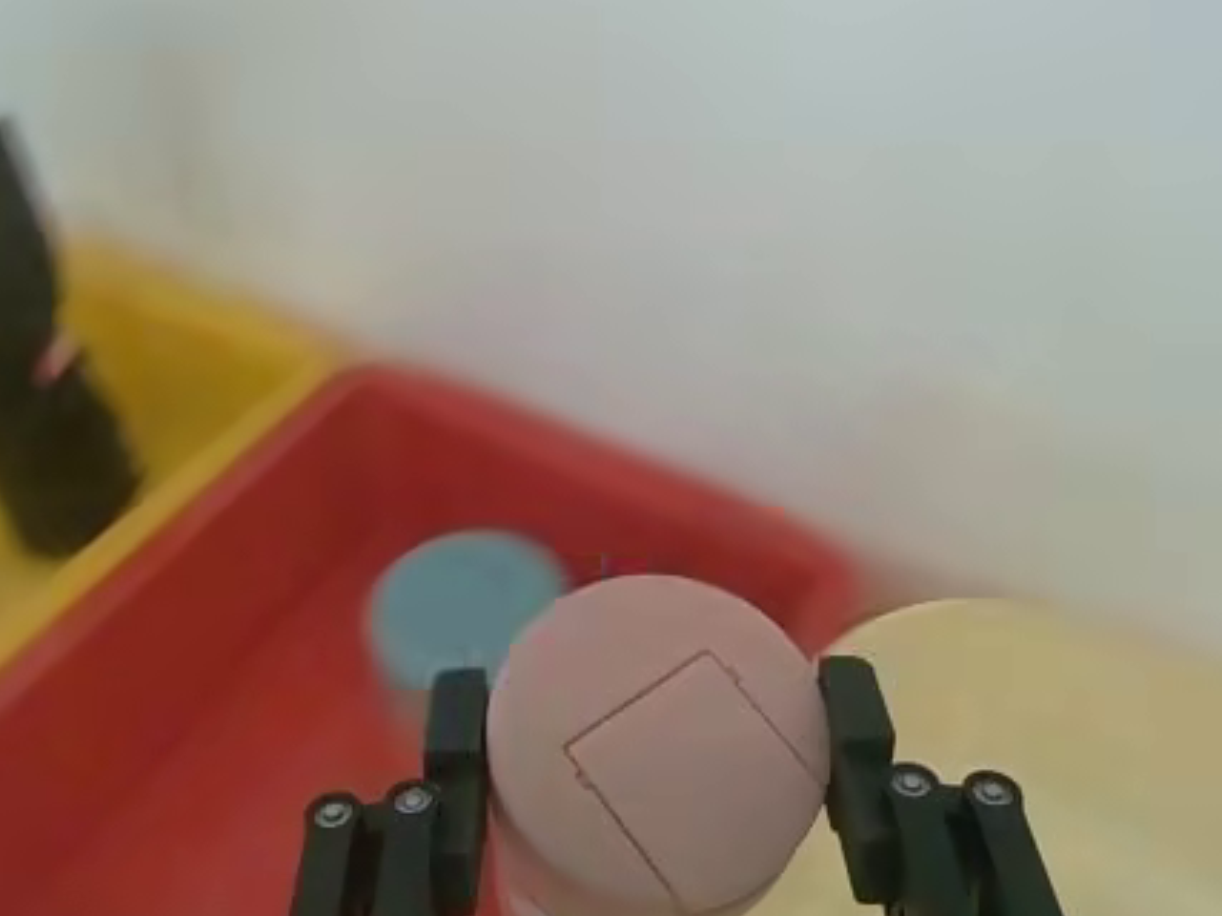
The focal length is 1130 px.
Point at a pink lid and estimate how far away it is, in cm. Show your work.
Position in the image: (653, 725)
Endpoints: (490, 748), (825, 748)
Apparent size = 825 − 490 = 335 px
Actual size ≈ 4.7 cm
Depth = focal length × actual size / apparent size = 1130 × 4.7 / 335 = 15.9 cm
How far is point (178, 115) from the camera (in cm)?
36.6
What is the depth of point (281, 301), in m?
0.395
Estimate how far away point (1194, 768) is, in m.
0.291
